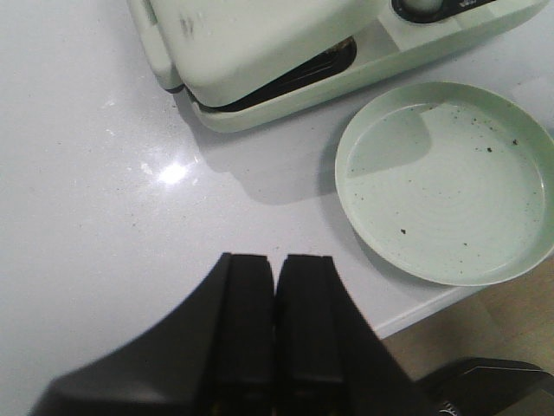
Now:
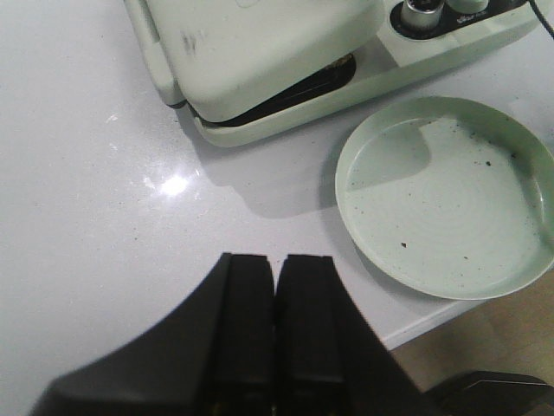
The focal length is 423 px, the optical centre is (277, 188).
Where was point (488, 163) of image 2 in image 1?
[489, 149]
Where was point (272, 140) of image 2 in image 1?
[271, 126]
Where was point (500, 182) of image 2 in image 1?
[501, 168]
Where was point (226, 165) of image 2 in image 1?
[225, 151]
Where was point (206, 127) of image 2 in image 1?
[204, 113]
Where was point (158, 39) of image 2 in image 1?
[156, 22]
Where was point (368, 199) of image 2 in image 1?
[368, 186]
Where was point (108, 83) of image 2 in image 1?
[105, 68]
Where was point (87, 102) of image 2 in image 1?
[84, 87]
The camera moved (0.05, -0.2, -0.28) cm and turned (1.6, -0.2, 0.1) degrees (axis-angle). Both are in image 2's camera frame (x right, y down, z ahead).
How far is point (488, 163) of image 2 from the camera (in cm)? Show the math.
In image 1: (489, 149)
Lens distortion: small
With the camera's turn undone = (489, 149) rotated by (-1.6, 0.2, -0.1) degrees = (490, 160)
Disparity in y = 160 - 163 = -3 px, too small to triangulate
Depth: about 37.7 cm
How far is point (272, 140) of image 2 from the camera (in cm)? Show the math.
In image 1: (271, 126)
Lens distortion: small
With the camera's turn undone = (271, 126) rotated by (-1.6, 0.2, -0.1) degrees = (272, 138)
Disparity in y = 138 - 140 = -2 px, too small to triangulate
Depth: about 40.8 cm
